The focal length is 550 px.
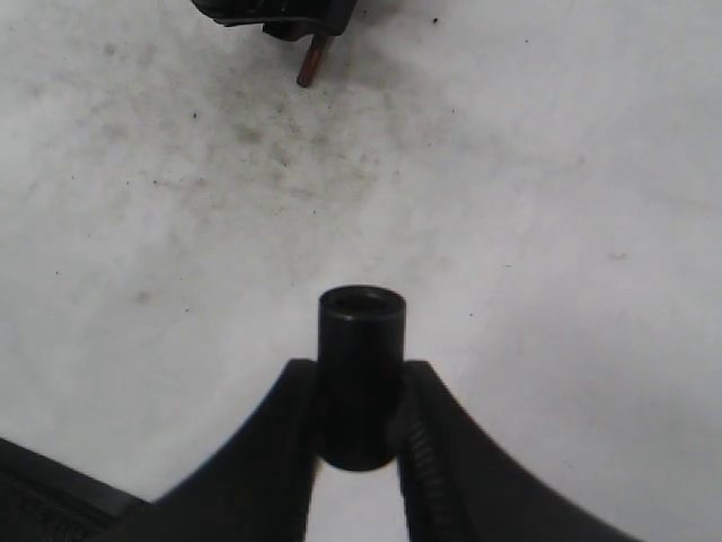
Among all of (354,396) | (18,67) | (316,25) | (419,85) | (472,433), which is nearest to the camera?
(472,433)

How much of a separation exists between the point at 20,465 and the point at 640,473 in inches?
15.53

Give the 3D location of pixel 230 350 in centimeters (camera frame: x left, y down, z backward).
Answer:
(9.0, 6.9, -37.0)

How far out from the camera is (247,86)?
15.60 inches

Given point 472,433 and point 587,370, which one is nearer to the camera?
point 472,433

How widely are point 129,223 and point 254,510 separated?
0.363 meters

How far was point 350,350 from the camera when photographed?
106 mm

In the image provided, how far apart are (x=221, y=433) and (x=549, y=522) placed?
332 mm

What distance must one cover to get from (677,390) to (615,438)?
0.047 meters

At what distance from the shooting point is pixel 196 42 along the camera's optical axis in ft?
1.331

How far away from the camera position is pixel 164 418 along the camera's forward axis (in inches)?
14.48

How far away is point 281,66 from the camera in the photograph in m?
0.395

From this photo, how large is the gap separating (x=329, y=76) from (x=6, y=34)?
0.841ft

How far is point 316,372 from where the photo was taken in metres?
0.110

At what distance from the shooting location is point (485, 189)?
365 millimetres

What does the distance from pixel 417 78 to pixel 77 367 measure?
12.06 inches

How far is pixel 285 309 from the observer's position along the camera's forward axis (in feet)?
1.211

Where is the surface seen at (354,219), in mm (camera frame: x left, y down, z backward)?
(7, -18, -373)

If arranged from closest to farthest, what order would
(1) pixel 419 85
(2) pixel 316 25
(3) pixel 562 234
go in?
(2) pixel 316 25
(3) pixel 562 234
(1) pixel 419 85

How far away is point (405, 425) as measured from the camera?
0.342ft

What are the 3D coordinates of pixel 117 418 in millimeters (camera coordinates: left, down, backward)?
(165, 114, -371)

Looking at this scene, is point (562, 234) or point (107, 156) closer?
point (562, 234)

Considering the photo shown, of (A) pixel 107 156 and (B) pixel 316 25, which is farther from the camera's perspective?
(A) pixel 107 156
